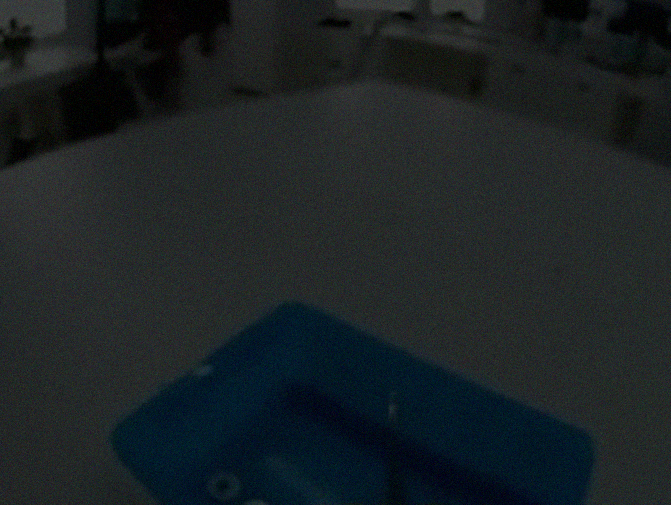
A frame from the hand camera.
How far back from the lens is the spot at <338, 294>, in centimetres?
Approximately 34.1 cm.
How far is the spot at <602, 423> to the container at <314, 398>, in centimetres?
Roughly 17.2 cm in a straight line.
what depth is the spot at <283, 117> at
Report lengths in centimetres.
Looks like 75.8 cm.
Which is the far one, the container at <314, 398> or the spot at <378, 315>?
That would be the spot at <378, 315>.
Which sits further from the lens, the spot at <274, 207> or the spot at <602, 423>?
The spot at <274, 207> is further.
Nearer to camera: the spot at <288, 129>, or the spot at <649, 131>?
the spot at <288, 129>
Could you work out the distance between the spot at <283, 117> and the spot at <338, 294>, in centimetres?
About 49.7 cm, straight-line.
